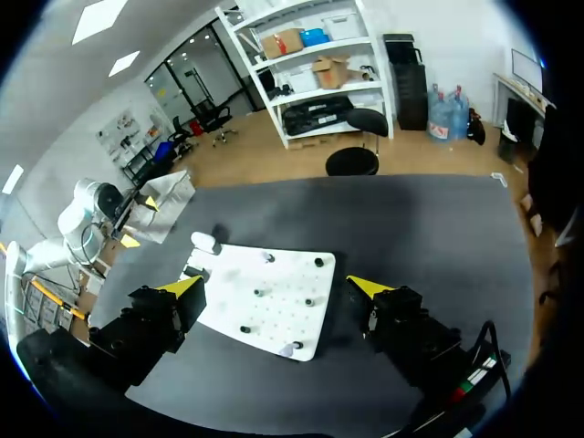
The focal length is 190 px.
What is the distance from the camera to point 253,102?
11.833 feet

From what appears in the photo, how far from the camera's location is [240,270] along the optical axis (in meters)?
0.316

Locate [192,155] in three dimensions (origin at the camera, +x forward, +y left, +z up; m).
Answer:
(3.432, 1.766, 1.131)

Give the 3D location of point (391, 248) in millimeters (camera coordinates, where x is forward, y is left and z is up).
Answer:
(247, -161, -53)

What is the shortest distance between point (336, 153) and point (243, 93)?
11.409 ft

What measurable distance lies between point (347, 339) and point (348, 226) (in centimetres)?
17.7

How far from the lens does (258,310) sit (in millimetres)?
256

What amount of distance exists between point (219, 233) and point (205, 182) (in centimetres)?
215.2

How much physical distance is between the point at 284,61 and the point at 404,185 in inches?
82.87

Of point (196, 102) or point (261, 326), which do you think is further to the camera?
point (196, 102)

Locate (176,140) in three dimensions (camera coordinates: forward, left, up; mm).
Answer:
(3525, 2256, 1566)

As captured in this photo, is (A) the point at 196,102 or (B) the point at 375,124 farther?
(A) the point at 196,102

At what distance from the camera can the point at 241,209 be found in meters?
0.439

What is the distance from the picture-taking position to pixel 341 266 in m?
0.262

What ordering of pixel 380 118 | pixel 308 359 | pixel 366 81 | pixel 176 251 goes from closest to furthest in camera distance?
1. pixel 308 359
2. pixel 176 251
3. pixel 380 118
4. pixel 366 81

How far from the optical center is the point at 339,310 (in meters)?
0.221

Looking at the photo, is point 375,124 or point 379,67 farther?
point 379,67

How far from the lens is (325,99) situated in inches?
71.92

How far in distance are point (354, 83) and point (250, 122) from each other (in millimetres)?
2397

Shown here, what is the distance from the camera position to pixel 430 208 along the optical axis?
0.837ft

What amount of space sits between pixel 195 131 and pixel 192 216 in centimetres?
449.3

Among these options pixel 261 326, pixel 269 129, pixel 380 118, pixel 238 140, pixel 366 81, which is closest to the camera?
pixel 261 326

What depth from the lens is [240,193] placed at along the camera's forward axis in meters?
0.484
